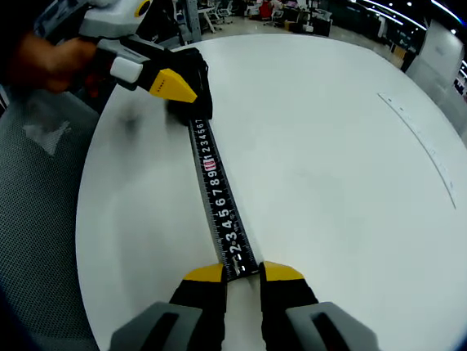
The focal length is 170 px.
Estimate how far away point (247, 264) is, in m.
0.113
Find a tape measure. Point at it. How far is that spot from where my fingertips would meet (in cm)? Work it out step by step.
Where the fingertips would meet: at (249, 261), depth ≈ 12.5 cm
Tape measure: at (231, 243), depth ≈ 12.1 cm
Ahead = object depth − fingertip depth = 12.1 − 12.5 = -0.4 cm
Right of the fingertips ≈ -1.4 cm
Down from the fingertips ≈ -1.7 cm
Total distance = √(ahead² + right² + down²) = √((-0.4)² + (-1.4)² + (-1.7)²) = 2.2 cm
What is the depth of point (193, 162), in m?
0.175
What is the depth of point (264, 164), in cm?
17.2
